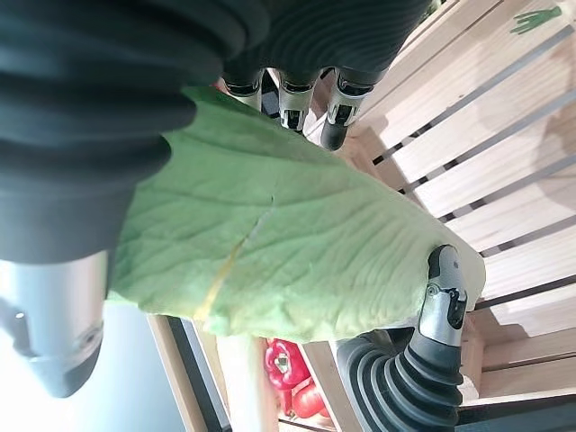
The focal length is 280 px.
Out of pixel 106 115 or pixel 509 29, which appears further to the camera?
pixel 509 29

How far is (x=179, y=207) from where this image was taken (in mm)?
84

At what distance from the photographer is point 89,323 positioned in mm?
70

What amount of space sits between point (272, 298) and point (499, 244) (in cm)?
52.7

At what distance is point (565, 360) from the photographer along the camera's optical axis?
1.221 ft

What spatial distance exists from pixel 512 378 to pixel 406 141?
41.0 cm

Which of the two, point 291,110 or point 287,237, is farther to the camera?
point 291,110

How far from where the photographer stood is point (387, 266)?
146 millimetres

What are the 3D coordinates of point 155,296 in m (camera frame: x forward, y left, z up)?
(0.087, 0.036, -0.021)

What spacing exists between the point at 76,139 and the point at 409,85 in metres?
0.482

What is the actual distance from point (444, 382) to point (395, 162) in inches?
18.74

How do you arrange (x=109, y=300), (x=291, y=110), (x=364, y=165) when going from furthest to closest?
(x=364, y=165)
(x=291, y=110)
(x=109, y=300)

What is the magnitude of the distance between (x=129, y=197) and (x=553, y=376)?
1.715 feet

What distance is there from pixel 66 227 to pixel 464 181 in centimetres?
57.7

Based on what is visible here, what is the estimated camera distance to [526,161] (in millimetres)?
438

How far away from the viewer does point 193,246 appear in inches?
3.45

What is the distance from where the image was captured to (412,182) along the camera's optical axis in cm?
54.8

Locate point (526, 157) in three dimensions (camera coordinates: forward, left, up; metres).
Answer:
(0.438, -0.385, 0.109)

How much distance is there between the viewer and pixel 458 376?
0.559 ft

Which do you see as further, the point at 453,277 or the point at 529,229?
the point at 529,229

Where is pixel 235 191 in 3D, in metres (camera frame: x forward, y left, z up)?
(0.090, 0.013, 0.012)

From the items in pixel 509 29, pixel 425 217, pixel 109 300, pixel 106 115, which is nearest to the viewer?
pixel 106 115

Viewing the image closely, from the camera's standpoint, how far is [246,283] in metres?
0.097
